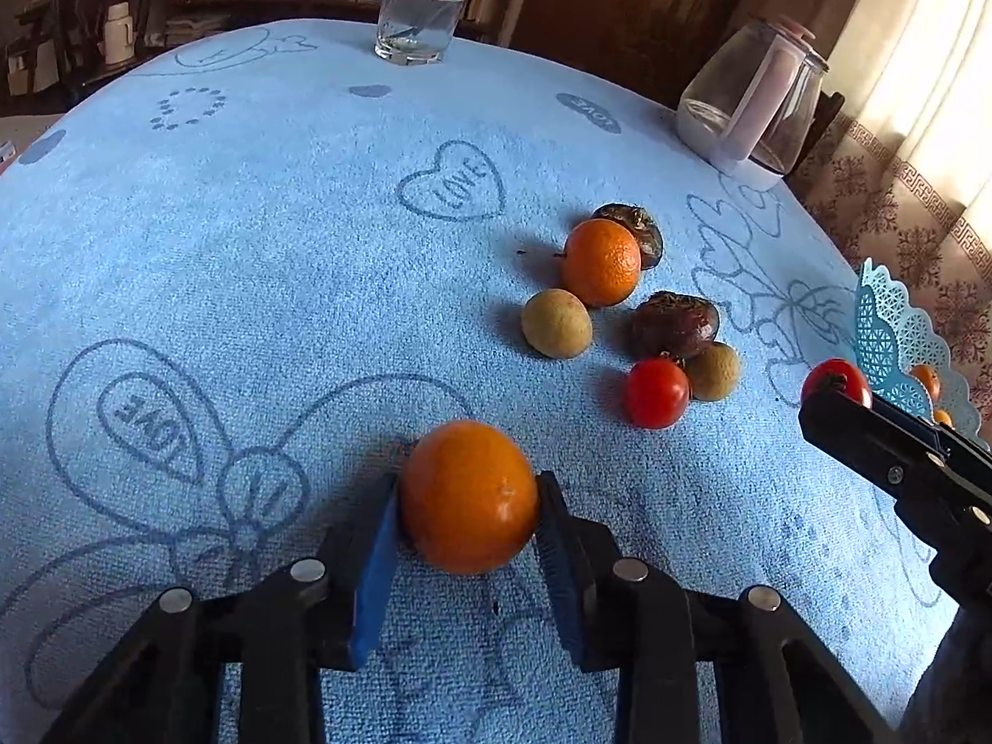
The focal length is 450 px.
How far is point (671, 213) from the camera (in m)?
0.284
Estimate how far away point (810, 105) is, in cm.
33.2
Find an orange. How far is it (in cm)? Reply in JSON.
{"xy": [466, 482], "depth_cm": 10.3}
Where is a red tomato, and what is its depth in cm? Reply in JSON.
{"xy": [655, 385], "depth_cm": 15.7}
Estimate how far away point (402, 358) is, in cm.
15.7
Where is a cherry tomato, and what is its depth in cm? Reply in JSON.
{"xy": [831, 376], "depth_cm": 11.1}
